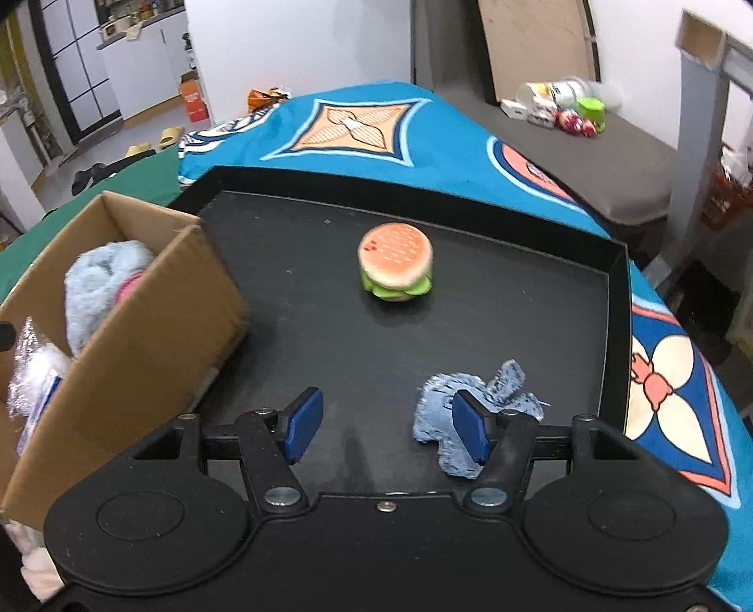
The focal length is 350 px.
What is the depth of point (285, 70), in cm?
114.7
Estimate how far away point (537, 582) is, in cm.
3.5
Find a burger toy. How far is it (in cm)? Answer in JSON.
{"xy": [395, 266], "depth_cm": 22.4}
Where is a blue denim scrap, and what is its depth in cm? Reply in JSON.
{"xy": [442, 399], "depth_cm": 18.3}
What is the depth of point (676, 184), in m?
0.298
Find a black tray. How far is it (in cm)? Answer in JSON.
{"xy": [619, 301], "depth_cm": 20.8}
